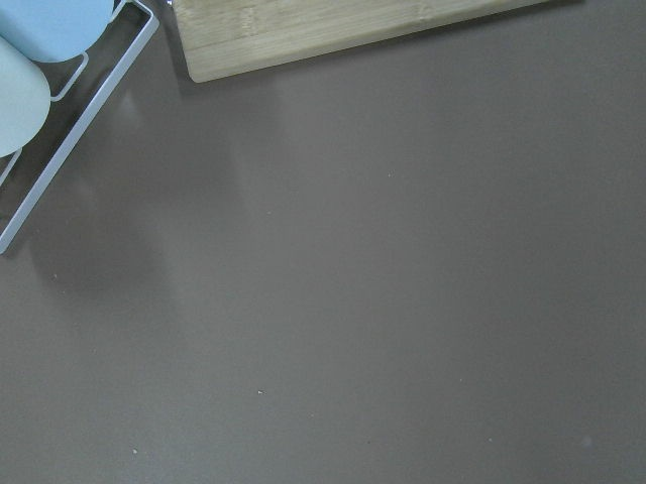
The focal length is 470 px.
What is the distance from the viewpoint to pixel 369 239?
37.4 centimetres

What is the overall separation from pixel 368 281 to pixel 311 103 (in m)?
0.149

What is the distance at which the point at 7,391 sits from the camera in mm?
373

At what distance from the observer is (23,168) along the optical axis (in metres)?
0.369

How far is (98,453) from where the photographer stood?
1.227ft

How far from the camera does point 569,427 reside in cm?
37.6

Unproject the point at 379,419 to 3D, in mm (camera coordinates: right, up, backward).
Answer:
(44, -140, -375)

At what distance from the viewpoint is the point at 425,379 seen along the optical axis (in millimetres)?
375

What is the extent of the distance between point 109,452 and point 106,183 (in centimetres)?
21.5

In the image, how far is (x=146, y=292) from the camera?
14.70 inches

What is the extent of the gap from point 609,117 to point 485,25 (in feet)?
0.405

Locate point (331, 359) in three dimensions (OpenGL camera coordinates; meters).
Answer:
(0.006, -0.092, -0.375)

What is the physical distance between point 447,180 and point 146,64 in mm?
256

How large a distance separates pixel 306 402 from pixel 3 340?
247mm

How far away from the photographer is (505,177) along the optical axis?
1.228 feet

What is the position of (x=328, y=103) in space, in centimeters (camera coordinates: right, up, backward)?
(0.4, 11.3, -37.3)

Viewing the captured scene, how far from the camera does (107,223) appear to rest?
373 millimetres

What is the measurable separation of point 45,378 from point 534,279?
0.398 meters
